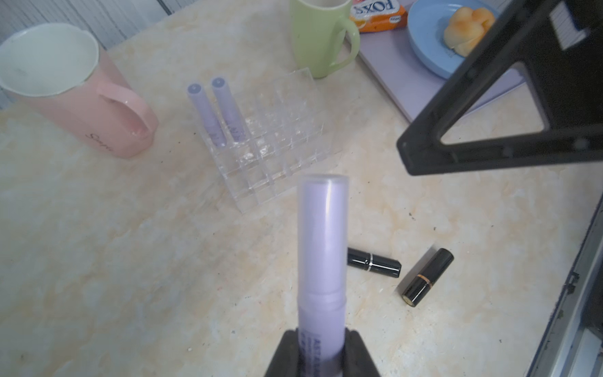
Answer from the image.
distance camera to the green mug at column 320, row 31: 30.4 cm.
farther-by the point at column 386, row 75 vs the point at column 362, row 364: 31.0 cm.
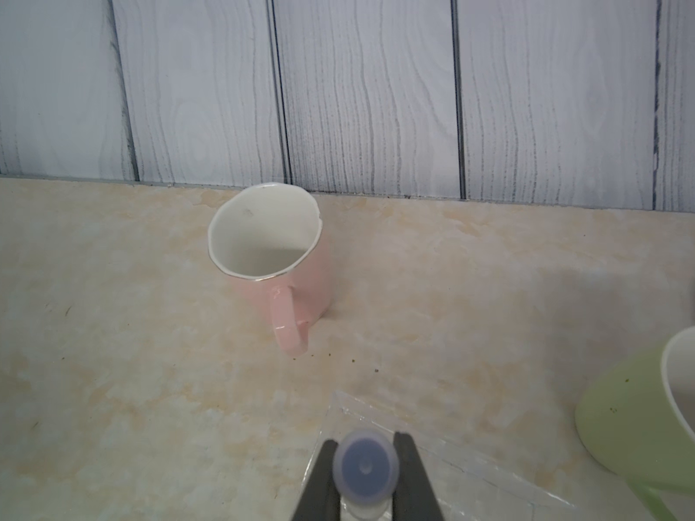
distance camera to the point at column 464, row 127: 31.6 cm.
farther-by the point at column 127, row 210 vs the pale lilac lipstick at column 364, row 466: 31.5 cm.
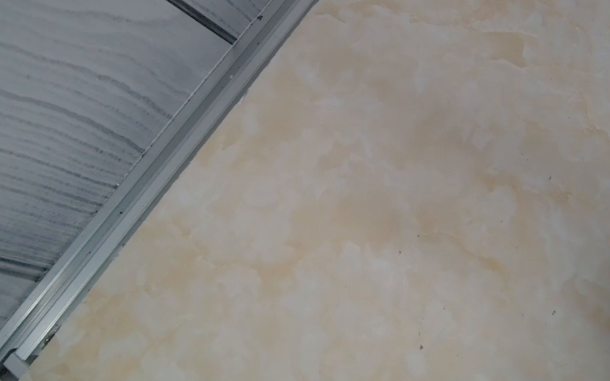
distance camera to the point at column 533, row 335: 25.6 cm.
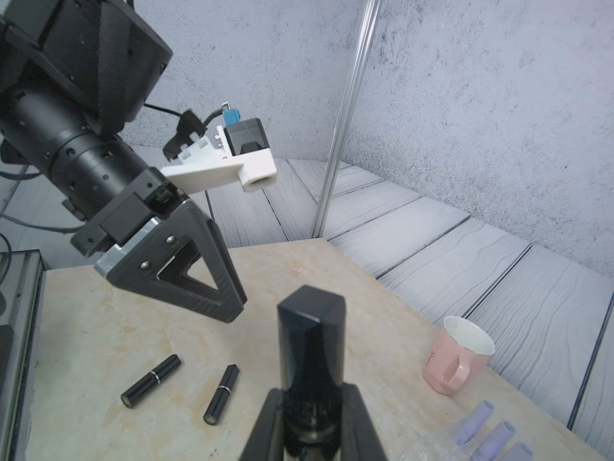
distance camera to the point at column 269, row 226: 79.2 cm.
